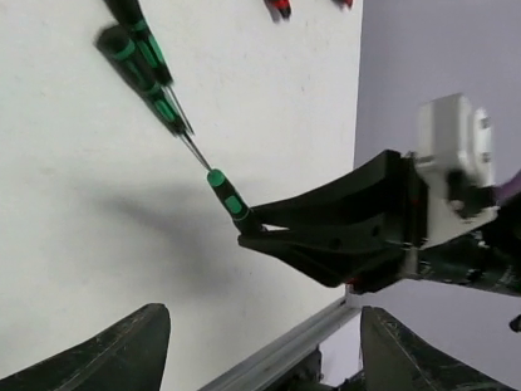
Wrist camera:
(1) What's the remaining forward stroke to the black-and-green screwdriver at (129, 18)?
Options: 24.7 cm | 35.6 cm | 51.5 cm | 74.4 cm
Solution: 24.7 cm
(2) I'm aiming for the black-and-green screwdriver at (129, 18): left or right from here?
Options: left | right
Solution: left
